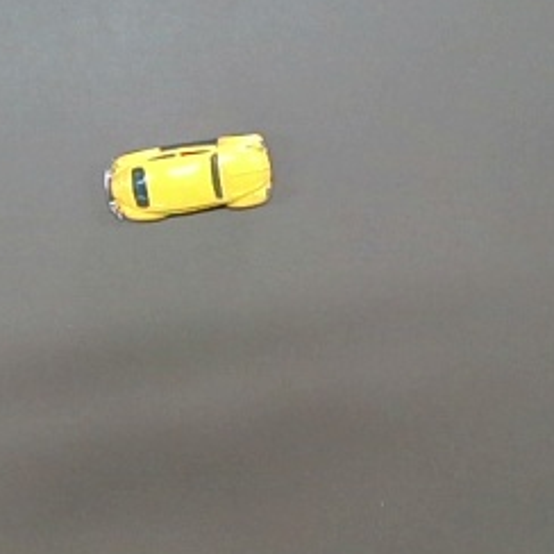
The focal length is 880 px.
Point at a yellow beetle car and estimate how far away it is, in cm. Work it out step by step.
Position in the image: (189, 178)
Endpoints: (105, 188), (272, 167)
Apparent span = √((272 - 105)² + (188 - 167)²) = 168 px
True span ≈ 11.1 cm
Distance from the camera = focal length × true span / apparent span = 880 × 11.1 / 168 = 58.1 cm
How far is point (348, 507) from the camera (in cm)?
64.4
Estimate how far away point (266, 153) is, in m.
0.583
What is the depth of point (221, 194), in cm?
57.6
